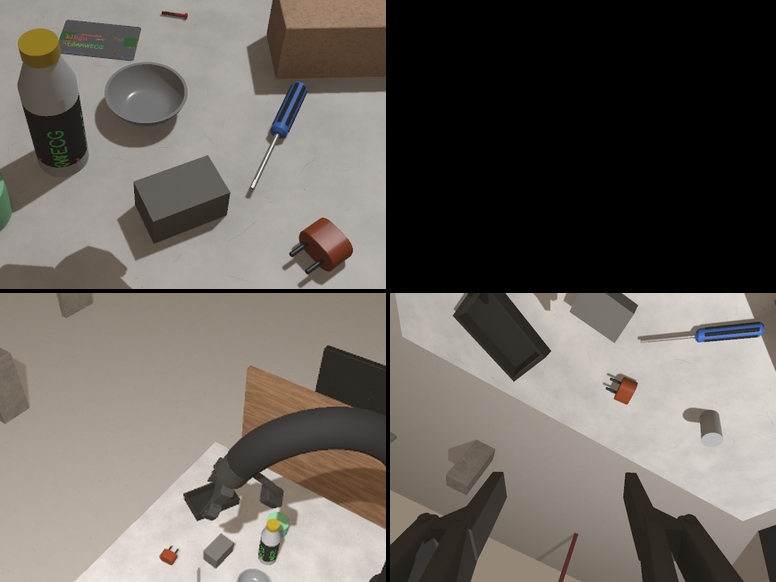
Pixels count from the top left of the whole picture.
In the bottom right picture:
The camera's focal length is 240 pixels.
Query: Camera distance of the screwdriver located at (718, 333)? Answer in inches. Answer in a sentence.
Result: The z-distance from the camera to the screwdriver located at (718, 333) is 11.7in.
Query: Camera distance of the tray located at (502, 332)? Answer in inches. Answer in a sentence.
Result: The z-distance from the camera to the tray located at (502, 332) is 15.7in.
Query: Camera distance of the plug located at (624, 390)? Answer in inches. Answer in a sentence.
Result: The z-distance from the camera to the plug located at (624, 390) is 14.9in.
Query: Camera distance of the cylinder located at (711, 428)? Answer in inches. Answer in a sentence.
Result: The z-distance from the camera to the cylinder located at (711, 428) is 14.0in.
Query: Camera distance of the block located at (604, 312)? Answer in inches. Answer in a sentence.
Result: The z-distance from the camera to the block located at (604, 312) is 11.8in.
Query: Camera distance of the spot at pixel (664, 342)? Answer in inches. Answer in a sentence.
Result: The z-distance from the camera to the spot at pixel (664, 342) is 13.4in.
